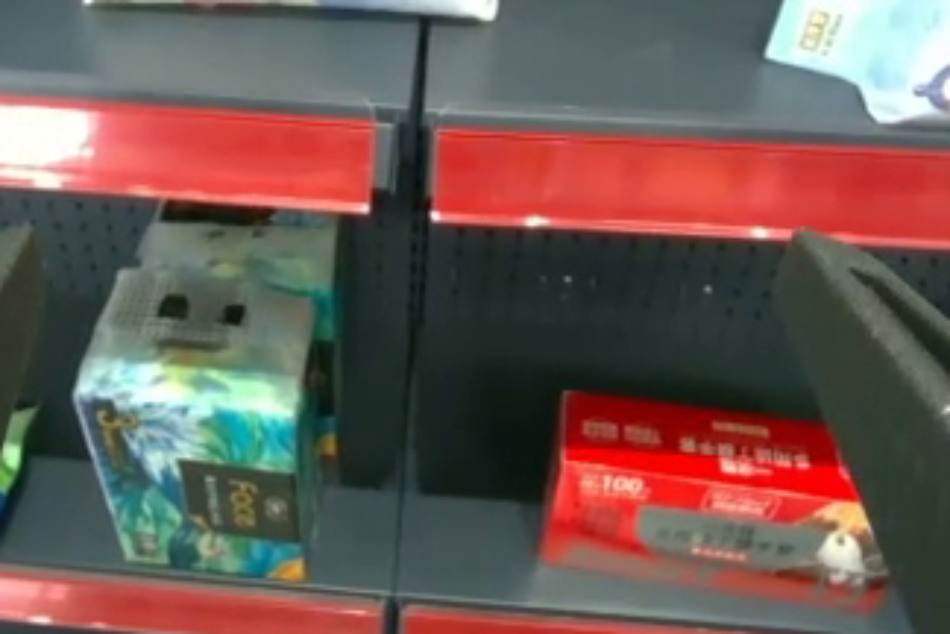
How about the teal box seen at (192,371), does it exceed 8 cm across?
Yes.
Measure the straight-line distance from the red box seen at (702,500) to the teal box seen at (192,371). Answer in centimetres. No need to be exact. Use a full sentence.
The red box seen at (702,500) and the teal box seen at (192,371) sit about 34 cm from each other.
